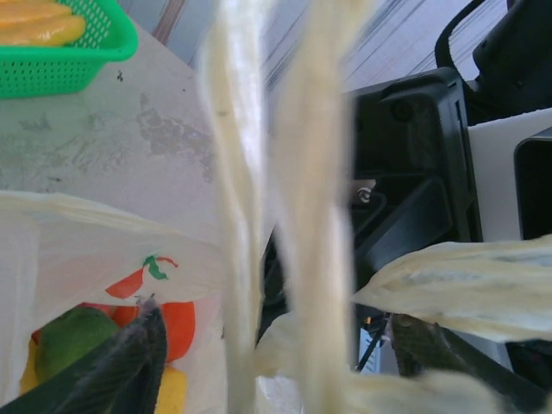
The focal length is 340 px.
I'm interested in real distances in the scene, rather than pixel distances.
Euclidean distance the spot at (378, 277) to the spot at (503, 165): 57 mm
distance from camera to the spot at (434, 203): 109 mm
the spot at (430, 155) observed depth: 109 mm
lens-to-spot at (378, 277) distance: 100 mm
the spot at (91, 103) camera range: 442 mm
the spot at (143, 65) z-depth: 547 mm
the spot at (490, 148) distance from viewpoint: 112 mm
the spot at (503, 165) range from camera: 110 mm
